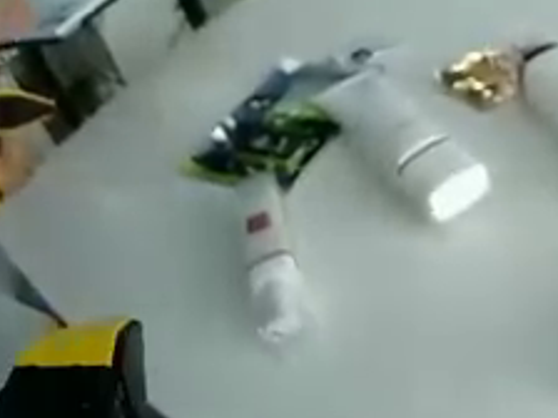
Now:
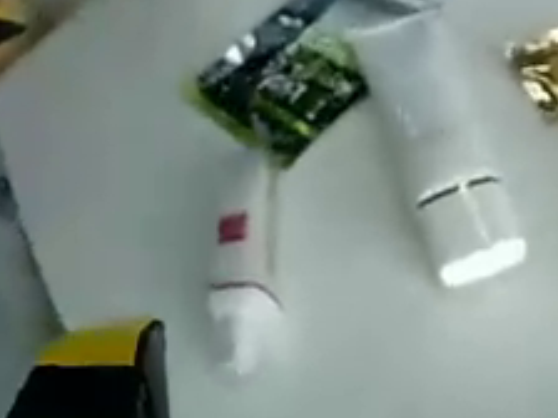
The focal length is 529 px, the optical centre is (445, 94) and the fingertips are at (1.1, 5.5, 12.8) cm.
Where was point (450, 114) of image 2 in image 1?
[404, 114]
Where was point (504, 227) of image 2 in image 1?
[467, 162]
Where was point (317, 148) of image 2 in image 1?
[305, 175]
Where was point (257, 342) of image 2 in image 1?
[296, 301]
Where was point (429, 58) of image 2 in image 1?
[378, 92]
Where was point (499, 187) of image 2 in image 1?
[456, 143]
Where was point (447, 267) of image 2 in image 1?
[432, 195]
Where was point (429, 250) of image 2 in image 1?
[414, 200]
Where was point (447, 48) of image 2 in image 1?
[390, 85]
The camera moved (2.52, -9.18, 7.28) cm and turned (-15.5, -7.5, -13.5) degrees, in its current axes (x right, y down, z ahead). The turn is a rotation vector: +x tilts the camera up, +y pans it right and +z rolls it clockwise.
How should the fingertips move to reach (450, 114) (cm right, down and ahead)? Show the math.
Same point in image 1: (404, 114)
Lens distortion: small
Without the rotation = (404, 114) rotated by (15.5, 7.5, 13.5) degrees = (487, -32)
Parallax in y = -32 - 114 = -146 px
Pixels from centre = -32 - 94 = -126 px
Depth = (focal length * move down - pixels from centre * move ahead) / parallax = (529 * (-9.18) - (-126) * 7.28) / (-146) = (-4856.22 - (-917.28)) / (-146) = -3938.94 / (-146) = 27.0 cm
Right of the camera = (x - centre x) * depth / focal length = (450 - 445) * 27.0 / 529 = 0.3 cm
Down from the camera = (y - centre y) * depth / focal length = (114 - 94) * 27.0 / 529 = 1.0 cm
From the fingertips = (right, down, depth) - fingertips = (0.3, 1.0, 27.0) - (1.1, 5.5, 12.8) = (-0.8, -4.5, 14.2) cm
Between the fingers? no
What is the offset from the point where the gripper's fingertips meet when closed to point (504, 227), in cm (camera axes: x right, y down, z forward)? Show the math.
Same point in image 1: (467, 162)
Lens distortion: small
Without the rotation = (467, 162) rotated by (15.5, 7.5, 13.5) degrees = (537, 31)
Parallax in y = 31 - 227 = -196 px
Pixels from centre = 31 - 94 = -63 px
Depth = (focal length * move down - pixels from centre * move ahead) / parallax = (529 * (-9.18) - (-63) * 7.28) / (-196) = (-4856.22 - (-458.64)) / (-196) = -4397.58 / (-196) = 22.4 cm
Right of the camera ~ 2.6 cm
Down from the camera ~ 5.8 cm
From the fingertips = (right, down, depth) - fingertips = (2.6, 5.8, 22.4) - (1.1, 5.5, 12.8) = (1.5, 0.3, 9.6) cm
Between the fingers? no
